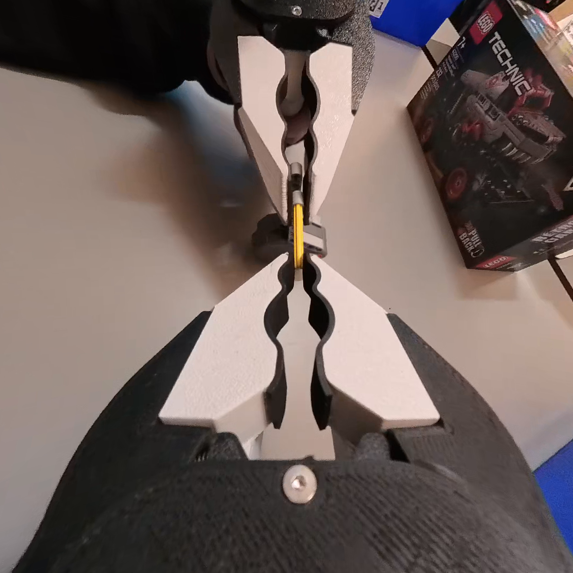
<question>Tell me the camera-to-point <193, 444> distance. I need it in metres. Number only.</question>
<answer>0.060</answer>
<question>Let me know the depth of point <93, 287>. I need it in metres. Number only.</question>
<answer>0.187</answer>
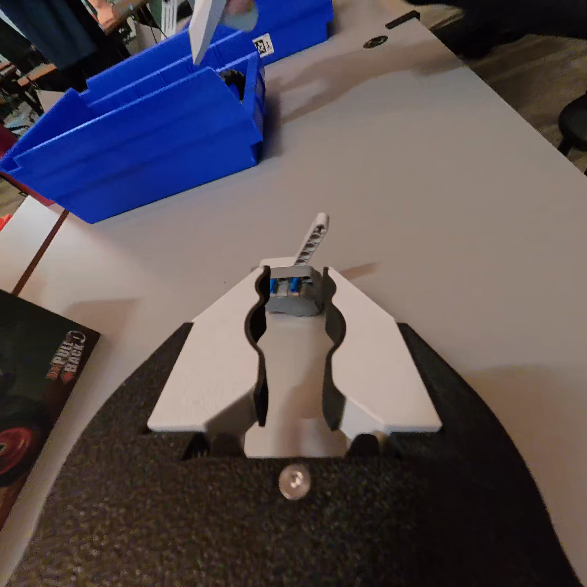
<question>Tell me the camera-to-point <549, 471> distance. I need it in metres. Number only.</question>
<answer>0.113</answer>
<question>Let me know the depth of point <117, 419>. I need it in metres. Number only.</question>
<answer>0.065</answer>
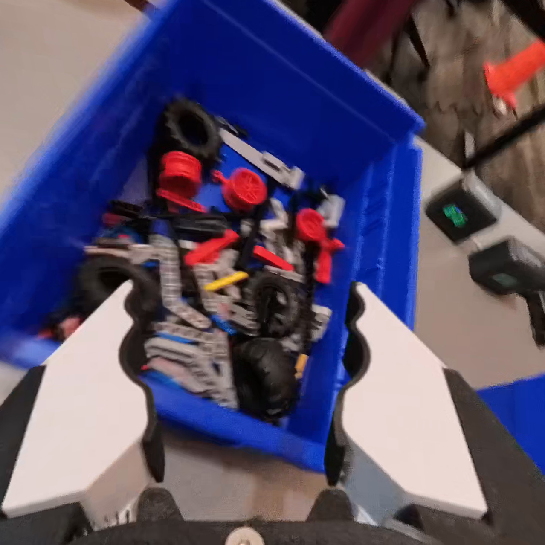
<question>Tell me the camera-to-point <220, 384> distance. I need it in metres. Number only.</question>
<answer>0.217</answer>
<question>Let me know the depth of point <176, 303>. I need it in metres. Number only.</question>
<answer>0.224</answer>
